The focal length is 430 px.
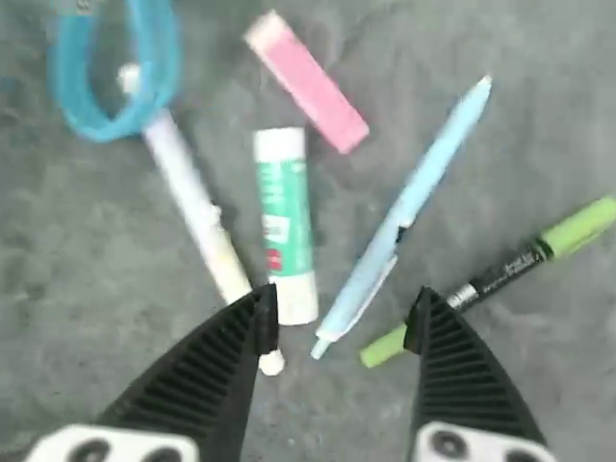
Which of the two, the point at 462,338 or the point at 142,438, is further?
the point at 462,338

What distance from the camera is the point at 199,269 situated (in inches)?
7.68

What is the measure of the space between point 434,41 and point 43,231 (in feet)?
0.62

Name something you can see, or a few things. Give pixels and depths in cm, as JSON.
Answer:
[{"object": "light blue pen", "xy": [404, 221], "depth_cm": 19.8}, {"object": "white pen", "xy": [197, 206], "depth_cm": 18.7}, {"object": "pink eraser", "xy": [307, 83], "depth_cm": 18.2}, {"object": "green marker", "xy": [500, 280], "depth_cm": 20.4}, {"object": "green-and-white glue stick", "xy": [285, 221], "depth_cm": 18.2}]

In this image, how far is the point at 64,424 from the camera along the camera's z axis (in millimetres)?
200

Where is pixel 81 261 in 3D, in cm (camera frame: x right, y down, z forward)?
(-10.3, 1.3, 19.0)

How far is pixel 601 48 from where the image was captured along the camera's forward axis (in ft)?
0.65

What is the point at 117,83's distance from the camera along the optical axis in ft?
0.59

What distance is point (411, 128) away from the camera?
0.20 m

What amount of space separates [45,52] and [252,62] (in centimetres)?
8.3

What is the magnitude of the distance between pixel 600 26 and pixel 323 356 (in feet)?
0.65

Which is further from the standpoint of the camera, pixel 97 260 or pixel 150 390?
pixel 97 260

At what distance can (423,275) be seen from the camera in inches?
8.07

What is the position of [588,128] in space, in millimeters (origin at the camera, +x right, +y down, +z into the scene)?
(127, -48, 203)

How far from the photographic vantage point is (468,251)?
0.674 feet

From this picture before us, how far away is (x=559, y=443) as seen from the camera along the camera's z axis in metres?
0.23

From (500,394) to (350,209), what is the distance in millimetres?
118

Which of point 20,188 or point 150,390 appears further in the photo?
point 20,188
